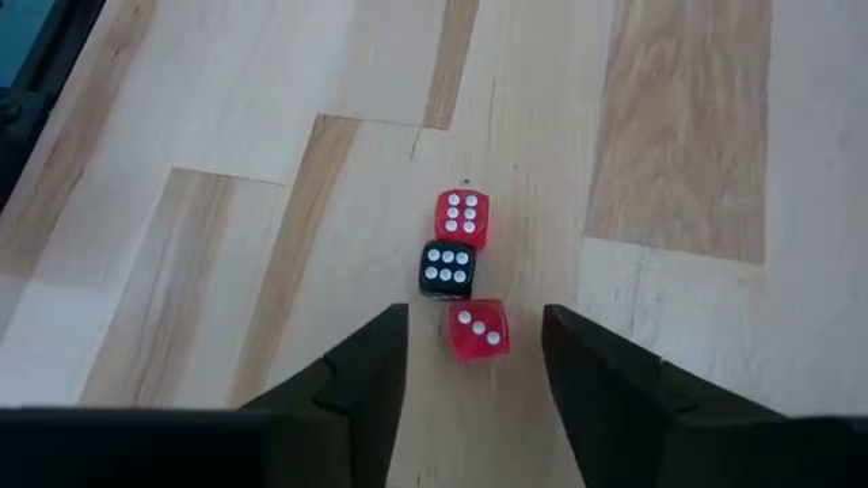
Prompt: In this image, is the red die @ [478, 316] narrower than 3 cm?
Response: yes

Prompt: distance from camera to the tiny dice @ [448, 263] in cm? Roughly is fine.
Response: 11 cm

